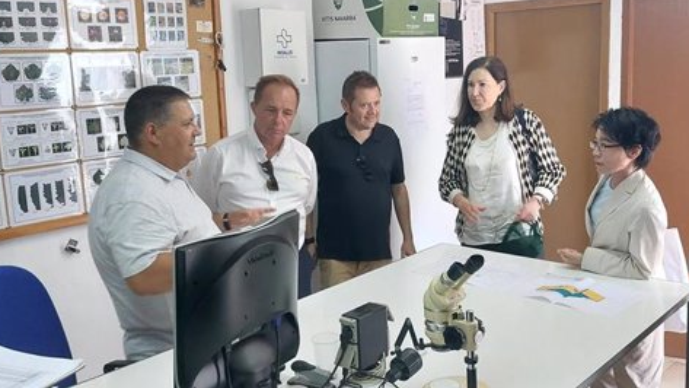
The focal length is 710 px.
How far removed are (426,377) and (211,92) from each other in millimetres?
2140

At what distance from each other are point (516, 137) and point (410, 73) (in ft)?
3.73

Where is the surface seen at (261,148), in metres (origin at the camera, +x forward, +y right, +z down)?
(2.97, -0.34, -0.19)

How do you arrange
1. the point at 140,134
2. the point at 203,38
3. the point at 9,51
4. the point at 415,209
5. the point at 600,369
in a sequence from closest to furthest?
the point at 600,369 < the point at 140,134 < the point at 9,51 < the point at 203,38 < the point at 415,209

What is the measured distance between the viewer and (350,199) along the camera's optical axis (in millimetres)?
3290

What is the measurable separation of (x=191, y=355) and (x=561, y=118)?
3.64 metres

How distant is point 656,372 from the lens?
2.64 meters

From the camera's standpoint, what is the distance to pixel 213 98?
3.50m

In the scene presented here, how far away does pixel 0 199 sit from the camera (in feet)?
9.23

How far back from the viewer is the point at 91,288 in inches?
124

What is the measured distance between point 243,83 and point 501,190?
4.71ft

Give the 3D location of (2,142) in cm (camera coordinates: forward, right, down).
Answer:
(280, -132, -20)

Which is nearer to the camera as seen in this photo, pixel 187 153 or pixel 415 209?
pixel 187 153

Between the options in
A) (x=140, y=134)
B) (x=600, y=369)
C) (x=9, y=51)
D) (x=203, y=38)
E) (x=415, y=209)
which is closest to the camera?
(x=600, y=369)

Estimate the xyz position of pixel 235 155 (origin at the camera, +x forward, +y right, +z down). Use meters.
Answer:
(2.94, -0.45, -0.16)

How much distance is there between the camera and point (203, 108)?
11.4 feet

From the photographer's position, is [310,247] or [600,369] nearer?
[600,369]

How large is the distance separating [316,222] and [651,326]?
188 centimetres

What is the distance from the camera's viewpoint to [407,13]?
13.0 ft

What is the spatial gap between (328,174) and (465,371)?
1664 millimetres

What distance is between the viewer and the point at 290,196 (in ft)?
9.96

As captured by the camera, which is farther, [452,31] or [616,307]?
[452,31]

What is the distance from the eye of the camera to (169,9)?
328 cm
